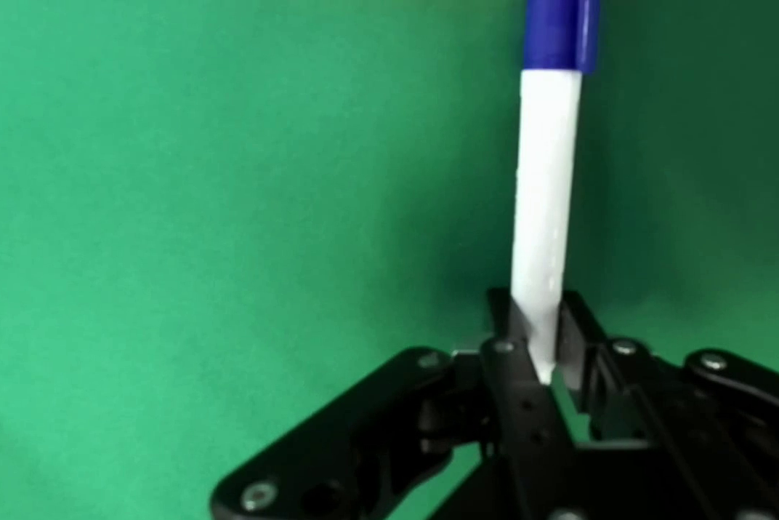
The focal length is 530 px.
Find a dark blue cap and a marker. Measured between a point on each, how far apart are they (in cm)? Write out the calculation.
Dark blue cap: pixel (552, 48), depth ≈ 13.2 cm
Marker: pixel (540, 169), depth ≈ 14.2 cm
Difference in the image plane ≈ 2.8 cm
Depth difference = 14.2 − 13.2 = 1.0 cm
Distance = √(difference in the image plane² + depth difference²) = √(2.8² + 1.0²) = 3.0 cm
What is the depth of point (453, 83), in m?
0.150
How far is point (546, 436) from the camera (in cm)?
8.9
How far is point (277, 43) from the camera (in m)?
0.146
